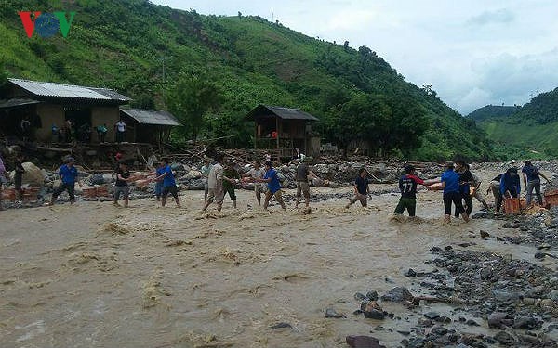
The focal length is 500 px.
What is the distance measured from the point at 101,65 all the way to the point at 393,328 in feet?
206

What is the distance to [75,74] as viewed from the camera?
54906mm

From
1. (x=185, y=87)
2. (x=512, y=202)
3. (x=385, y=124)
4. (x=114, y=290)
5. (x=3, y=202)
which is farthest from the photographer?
(x=385, y=124)

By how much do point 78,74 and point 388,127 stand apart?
34282 mm

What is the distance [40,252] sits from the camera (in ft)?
35.1

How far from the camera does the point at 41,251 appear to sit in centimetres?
1090

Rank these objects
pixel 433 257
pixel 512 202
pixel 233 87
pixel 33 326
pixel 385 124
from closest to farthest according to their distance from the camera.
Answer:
1. pixel 33 326
2. pixel 433 257
3. pixel 512 202
4. pixel 385 124
5. pixel 233 87

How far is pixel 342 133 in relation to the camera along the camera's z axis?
51812 millimetres

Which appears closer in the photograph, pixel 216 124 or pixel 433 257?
pixel 433 257

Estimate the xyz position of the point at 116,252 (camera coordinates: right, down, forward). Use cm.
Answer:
(-342, 167, 1050)

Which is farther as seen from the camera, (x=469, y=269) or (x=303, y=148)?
(x=303, y=148)

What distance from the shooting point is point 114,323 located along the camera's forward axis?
250 inches

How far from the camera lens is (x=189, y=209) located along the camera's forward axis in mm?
17672

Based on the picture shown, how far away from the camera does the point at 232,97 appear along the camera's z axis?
209 feet

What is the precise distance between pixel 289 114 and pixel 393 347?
3913 cm

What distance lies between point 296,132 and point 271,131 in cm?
257

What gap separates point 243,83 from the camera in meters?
78.9

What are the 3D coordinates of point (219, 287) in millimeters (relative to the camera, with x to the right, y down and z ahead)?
(-967, 1828, 8023)

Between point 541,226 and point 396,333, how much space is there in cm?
869

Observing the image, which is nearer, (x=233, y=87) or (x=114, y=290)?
(x=114, y=290)

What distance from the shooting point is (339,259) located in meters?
10.1

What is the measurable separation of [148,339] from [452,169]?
1009 centimetres

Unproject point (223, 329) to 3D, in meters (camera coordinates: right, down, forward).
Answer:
(-0.68, 1.93, 6.16)
